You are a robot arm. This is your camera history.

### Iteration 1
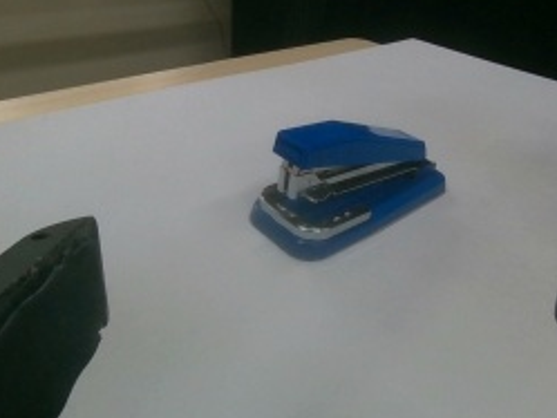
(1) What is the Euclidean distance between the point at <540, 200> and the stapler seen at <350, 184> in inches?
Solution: 5.9
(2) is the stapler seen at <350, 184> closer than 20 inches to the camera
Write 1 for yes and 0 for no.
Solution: 1
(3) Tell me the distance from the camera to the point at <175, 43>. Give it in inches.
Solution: 67.5

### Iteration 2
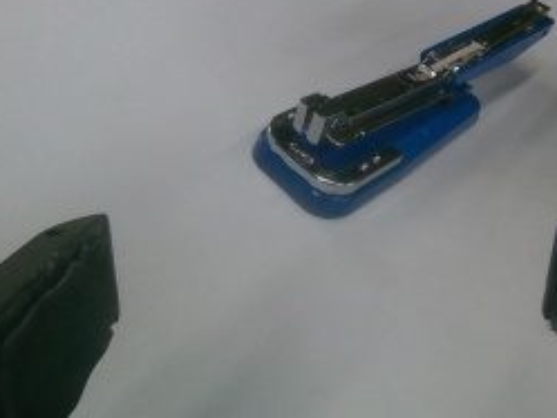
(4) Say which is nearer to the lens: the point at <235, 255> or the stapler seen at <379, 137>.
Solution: point at <235, 255>
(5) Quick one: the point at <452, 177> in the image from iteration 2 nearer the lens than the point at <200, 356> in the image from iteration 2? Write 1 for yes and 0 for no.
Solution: 0
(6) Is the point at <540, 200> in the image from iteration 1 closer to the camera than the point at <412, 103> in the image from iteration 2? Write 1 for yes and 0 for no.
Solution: 0
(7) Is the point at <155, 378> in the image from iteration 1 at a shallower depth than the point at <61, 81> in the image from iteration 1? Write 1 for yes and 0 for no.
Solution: 1
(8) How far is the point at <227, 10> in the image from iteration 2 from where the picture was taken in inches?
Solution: 12.5
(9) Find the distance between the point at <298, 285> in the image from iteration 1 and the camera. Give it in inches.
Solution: 9.6
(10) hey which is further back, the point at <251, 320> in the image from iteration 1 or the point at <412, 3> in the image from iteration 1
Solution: point at <412, 3> in the image from iteration 1
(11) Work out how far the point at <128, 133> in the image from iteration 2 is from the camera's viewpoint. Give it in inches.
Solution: 9.0
